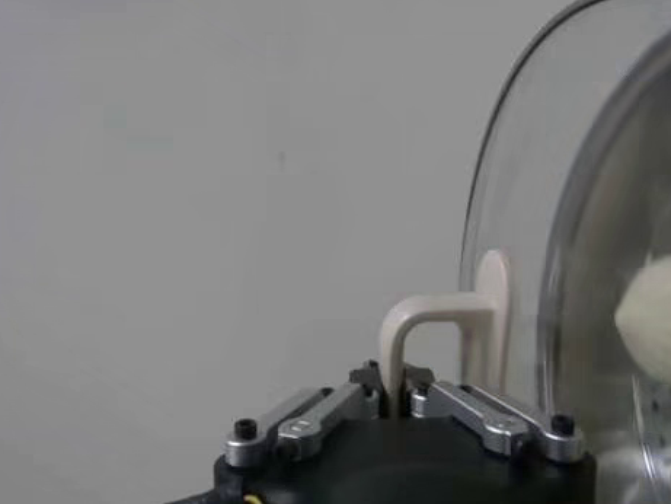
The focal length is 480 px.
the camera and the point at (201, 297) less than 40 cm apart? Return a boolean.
false

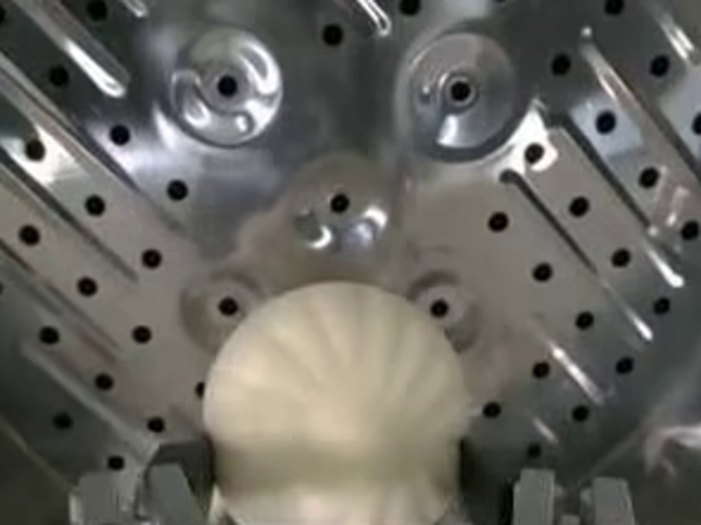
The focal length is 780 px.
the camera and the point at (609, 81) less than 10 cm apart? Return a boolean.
false

